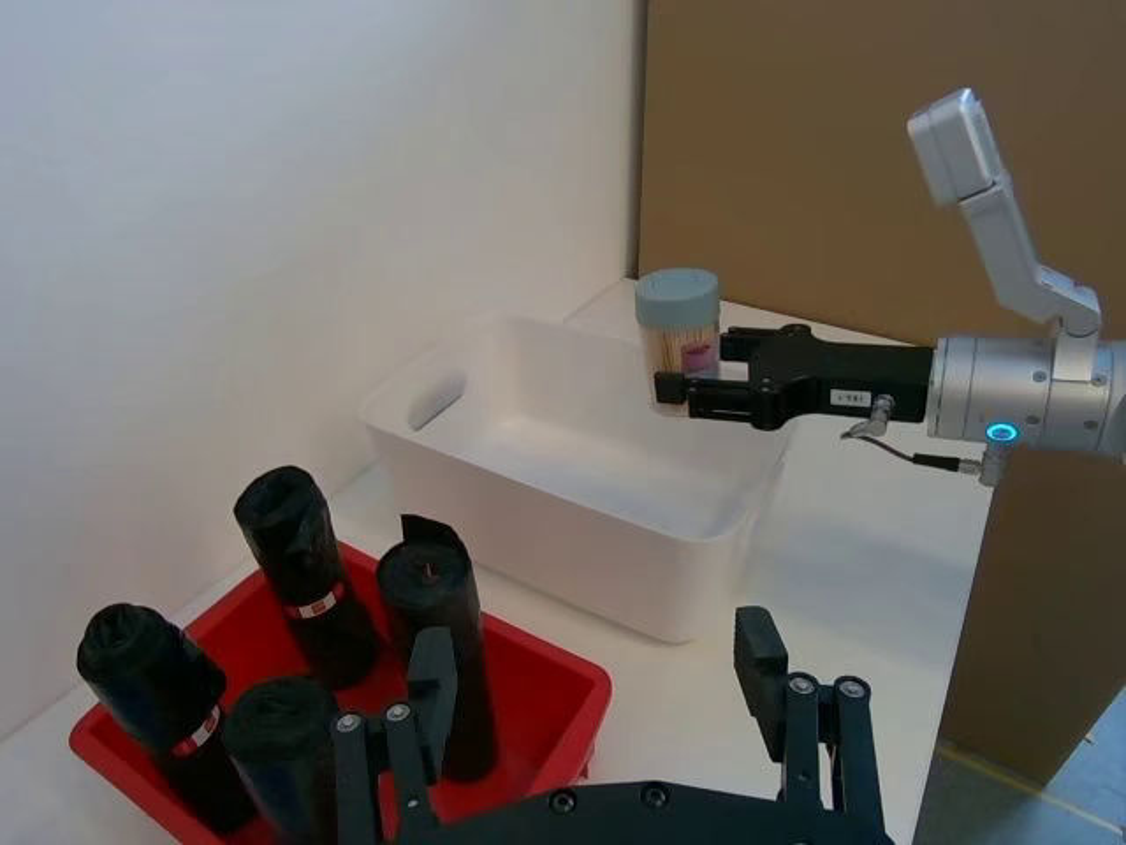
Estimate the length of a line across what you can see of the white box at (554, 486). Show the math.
True size: about 21.9 cm
Edge pixels: (515, 578), (619, 339)
Apparent size = sqrt((619 - 515)^2 + (578 - 339)^2) = 261 px
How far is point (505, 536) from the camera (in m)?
0.491
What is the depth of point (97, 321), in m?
0.408
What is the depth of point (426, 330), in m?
0.663
